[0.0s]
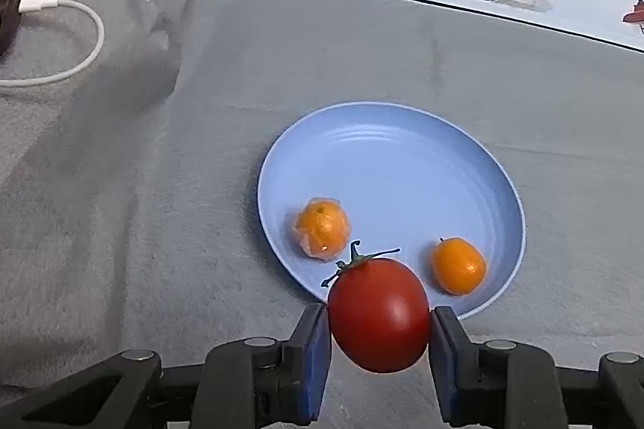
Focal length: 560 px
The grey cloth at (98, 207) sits 31.2 cm from the camera.
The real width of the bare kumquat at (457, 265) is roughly 3.9 cm.
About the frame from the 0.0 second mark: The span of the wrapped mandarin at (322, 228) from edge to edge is 3.8 cm.
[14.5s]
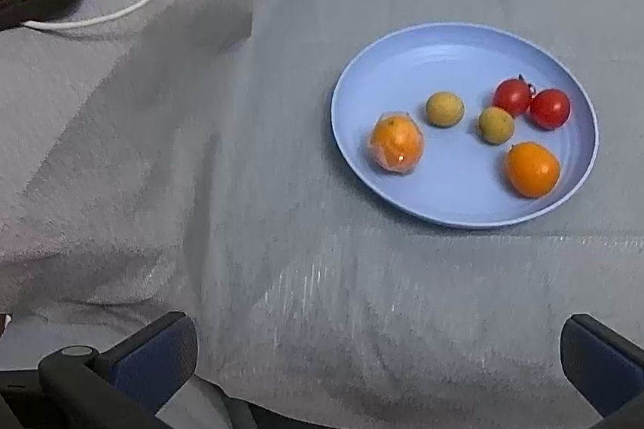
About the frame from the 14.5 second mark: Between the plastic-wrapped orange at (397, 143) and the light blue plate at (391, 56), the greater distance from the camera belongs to the light blue plate.
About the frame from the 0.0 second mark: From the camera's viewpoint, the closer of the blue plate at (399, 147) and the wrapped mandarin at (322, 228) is the wrapped mandarin.
